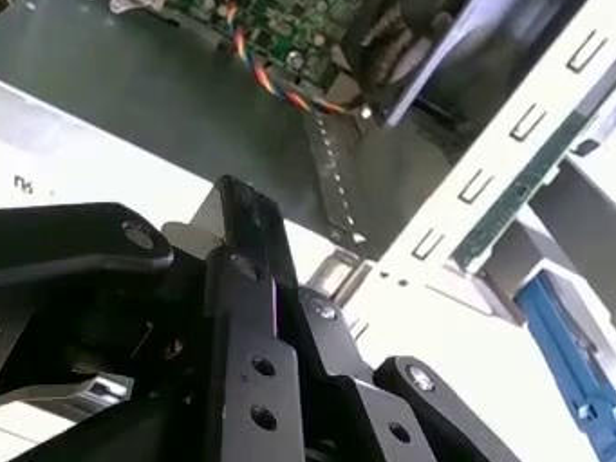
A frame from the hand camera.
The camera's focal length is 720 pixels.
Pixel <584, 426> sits 32.4 centimeters from the camera.
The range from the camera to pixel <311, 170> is 27.7 centimeters.
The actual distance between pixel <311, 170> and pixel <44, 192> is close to 10.4 centimeters.
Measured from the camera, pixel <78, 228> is 9.9 centimeters away.
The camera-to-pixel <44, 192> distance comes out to 21.5 centimeters.
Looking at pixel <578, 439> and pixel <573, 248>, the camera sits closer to pixel <573, 248>.
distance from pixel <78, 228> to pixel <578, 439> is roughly 50.0 centimeters
